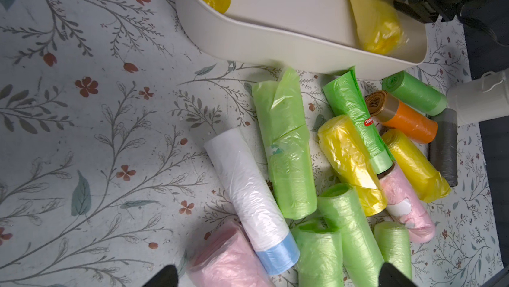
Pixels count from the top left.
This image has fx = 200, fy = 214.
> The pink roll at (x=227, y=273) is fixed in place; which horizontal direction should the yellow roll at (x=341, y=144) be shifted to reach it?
Left
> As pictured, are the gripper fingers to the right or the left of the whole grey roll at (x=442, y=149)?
Left
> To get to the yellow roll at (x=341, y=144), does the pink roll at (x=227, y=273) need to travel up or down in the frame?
Up
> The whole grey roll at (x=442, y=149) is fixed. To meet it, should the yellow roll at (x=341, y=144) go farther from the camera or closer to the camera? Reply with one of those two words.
Farther
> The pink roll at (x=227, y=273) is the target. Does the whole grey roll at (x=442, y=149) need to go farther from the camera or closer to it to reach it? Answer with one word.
Closer
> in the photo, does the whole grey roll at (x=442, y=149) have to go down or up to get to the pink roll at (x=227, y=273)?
Down
